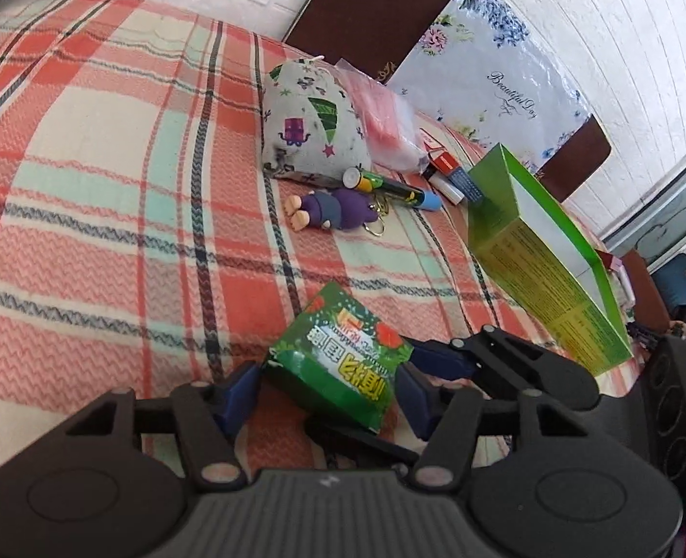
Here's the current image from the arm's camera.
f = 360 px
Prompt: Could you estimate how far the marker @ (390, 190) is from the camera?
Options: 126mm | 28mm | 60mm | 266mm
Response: 266mm

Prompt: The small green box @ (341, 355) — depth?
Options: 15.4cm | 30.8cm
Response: 15.4cm

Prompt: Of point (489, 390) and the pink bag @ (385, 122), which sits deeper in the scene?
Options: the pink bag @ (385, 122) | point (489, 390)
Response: the pink bag @ (385, 122)

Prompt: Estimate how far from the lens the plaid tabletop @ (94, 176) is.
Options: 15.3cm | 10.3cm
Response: 15.3cm

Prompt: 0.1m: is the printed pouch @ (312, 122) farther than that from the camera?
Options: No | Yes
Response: Yes

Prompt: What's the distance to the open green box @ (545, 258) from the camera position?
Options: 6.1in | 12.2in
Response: 12.2in

